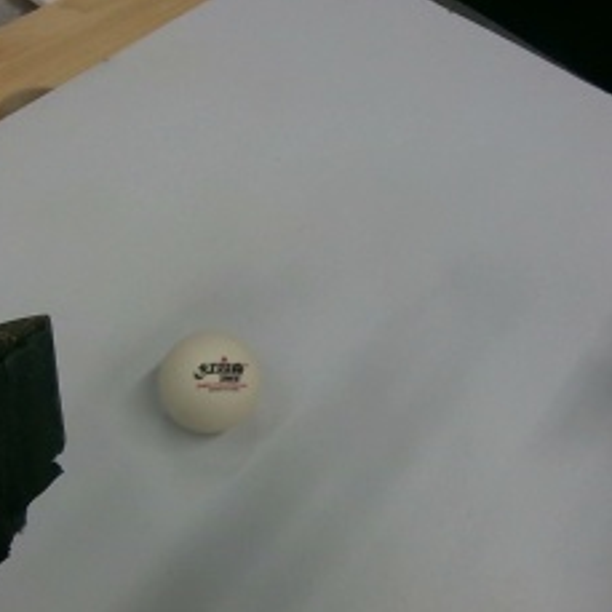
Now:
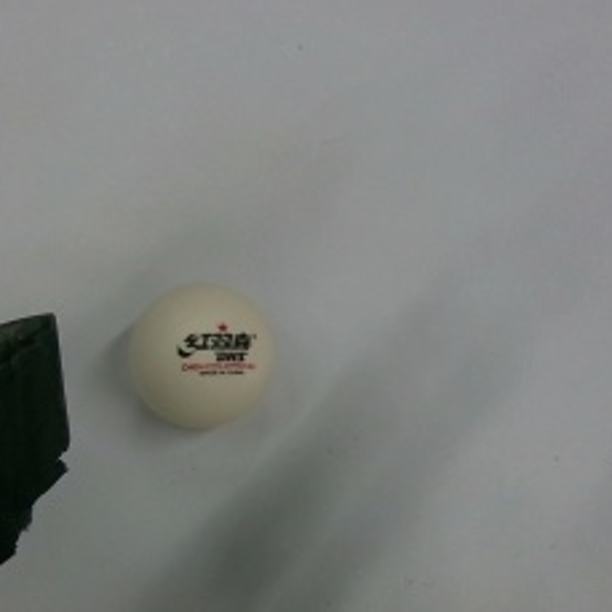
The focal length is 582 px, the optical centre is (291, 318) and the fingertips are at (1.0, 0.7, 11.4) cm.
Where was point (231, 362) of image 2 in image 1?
[230, 383]
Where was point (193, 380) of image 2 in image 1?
[204, 395]
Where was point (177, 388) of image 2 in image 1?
[193, 402]
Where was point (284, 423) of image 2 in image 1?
[272, 429]
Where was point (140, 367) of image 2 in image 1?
[166, 390]
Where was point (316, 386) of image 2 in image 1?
[298, 401]
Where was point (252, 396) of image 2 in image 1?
[246, 408]
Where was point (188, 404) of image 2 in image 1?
[200, 414]
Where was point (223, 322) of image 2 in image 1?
[224, 355]
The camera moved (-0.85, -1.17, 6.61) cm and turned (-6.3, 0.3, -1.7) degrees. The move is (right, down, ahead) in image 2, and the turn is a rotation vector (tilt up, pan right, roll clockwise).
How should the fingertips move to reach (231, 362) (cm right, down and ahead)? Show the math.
Same point in image 1: (230, 383)
Lens distortion: small
Corrected for the turn = (230, 383) rotated by (6.3, -0.3, 1.7) degrees = (226, 317)
Disparity in y = 317 − 362 = -45 px
Pixels from centre = 317 − 318 = -1 px
Depth = (focal length × move down − pixels from centre × move ahead) / disparity = (582 × (-1.17) − (-1) × 6.61) / (-45) = (-680.94 − (-6.61)) / (-45) = -674.33 / (-45) = 15.0 cm
Right of the camera = (x − centre x) × depth / focal length = (231 − 291) × 15.0 / 582 = -1.5 cm
Down from the camera = (y − centre y) × depth / focal length = (362 − 318) × 15.0 / 582 = 1.1 cm
From the fingertips = (right, down, depth) − fingertips = (-1.5, 1.1, 15.0) − (1.0, 0.7, 11.4) = (-2.5, 0.4, 3.6) cm
If I closed now, would that point be between the fingertips? no
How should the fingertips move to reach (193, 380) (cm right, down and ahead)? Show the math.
Same point in image 1: (204, 395)
Lens distortion: small
Corrected for the turn = (204, 395) rotated by (6.3, -0.3, 1.7) degrees = (200, 328)
Disparity in y = 328 − 380 = -52 px
Pixels from centre = 328 − 318 = 10 px
Depth = (focal length × move down − pixels from centre × move ahead) / disparity = (582 × (-1.17) − 10 × 6.61) / (-52) = (-680.94 − 66.1) / (-52) = -747.04 / (-52) = 14.4 cm
Right of the camera = (x − centre x) × depth / focal length = (193 − 291) × 14.4 / 582 = -2.4 cm
Down from the camera = (y − centre y) × depth / focal length = (380 − 318) × 14.4 / 582 = 1.5 cm
From the fingertips = (right, down, depth) − fingertips = (-2.4, 1.5, 14.4) − (1.0, 0.7, 11.4) = (-3.4, 0.8, 3.0) cm
If I closed now, would that point be between the fingertips? no
